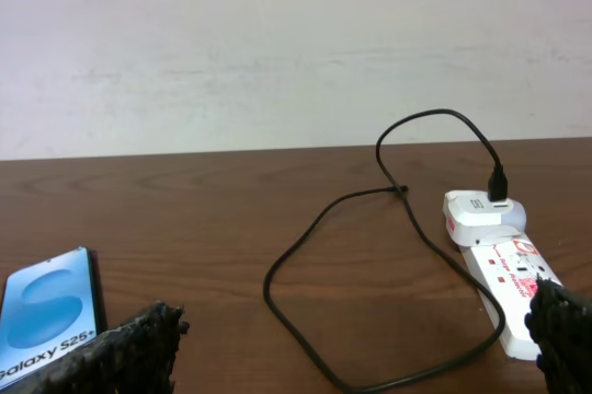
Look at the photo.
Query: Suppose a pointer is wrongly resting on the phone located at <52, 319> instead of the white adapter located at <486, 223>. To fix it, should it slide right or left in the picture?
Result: right
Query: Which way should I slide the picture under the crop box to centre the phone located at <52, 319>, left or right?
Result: right
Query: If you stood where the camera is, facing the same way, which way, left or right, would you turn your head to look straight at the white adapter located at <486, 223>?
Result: right
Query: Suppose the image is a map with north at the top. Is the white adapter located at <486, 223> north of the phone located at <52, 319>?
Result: yes
